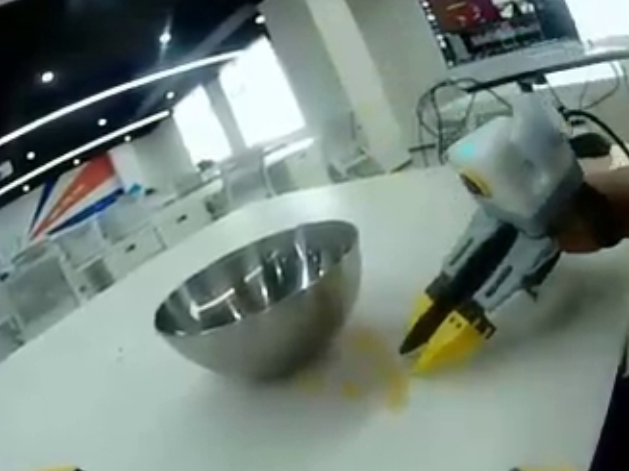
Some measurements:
The white pillar at (324, 52) is how far from the camera (metres)? -> approx. 3.62 m
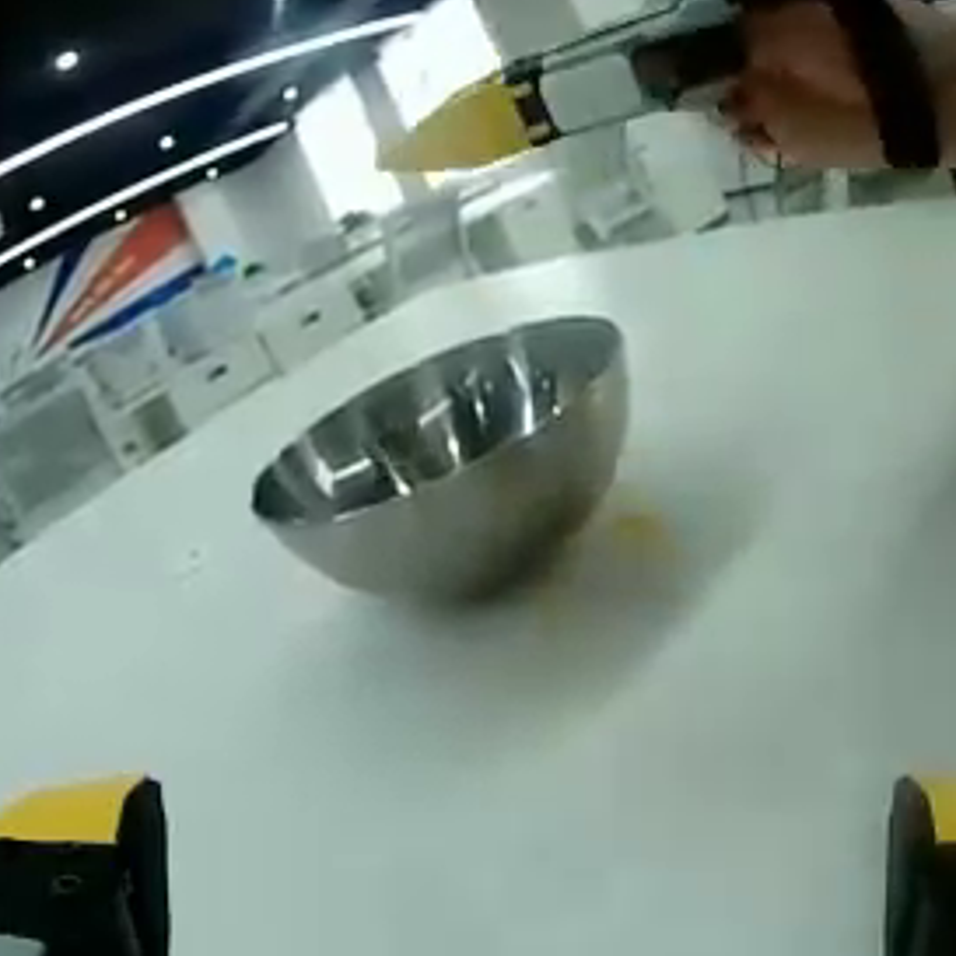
The stainless steel bowl is how far from the camera (metres)? -> approx. 0.28 m
